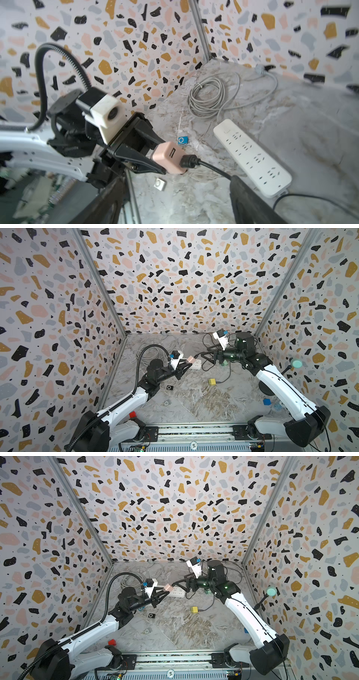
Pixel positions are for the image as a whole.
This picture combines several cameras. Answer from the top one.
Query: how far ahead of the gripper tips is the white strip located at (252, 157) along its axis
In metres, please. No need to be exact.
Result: 0.20 metres
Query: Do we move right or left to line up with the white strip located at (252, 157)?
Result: Right
